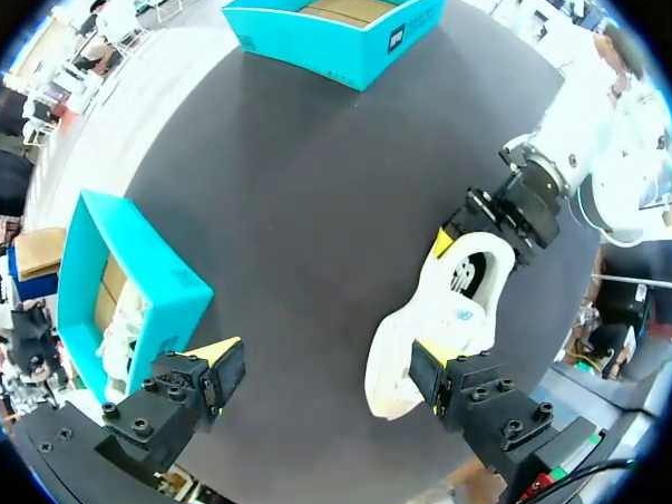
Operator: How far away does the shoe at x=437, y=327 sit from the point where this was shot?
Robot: 23.5 centimetres or so.
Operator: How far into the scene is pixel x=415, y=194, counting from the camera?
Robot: About 32.6 centimetres from the camera.
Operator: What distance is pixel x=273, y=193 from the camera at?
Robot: Depth: 33.5 centimetres.
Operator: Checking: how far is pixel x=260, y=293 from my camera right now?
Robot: I'd estimate 33.4 centimetres.
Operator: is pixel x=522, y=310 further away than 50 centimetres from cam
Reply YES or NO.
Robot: NO
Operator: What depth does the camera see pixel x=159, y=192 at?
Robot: 34.5 centimetres.
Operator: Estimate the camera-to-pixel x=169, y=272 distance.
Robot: The camera is 27.9 centimetres from pixel x=169, y=272.
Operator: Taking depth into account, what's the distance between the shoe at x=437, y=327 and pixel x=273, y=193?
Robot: 28.5 centimetres or so.
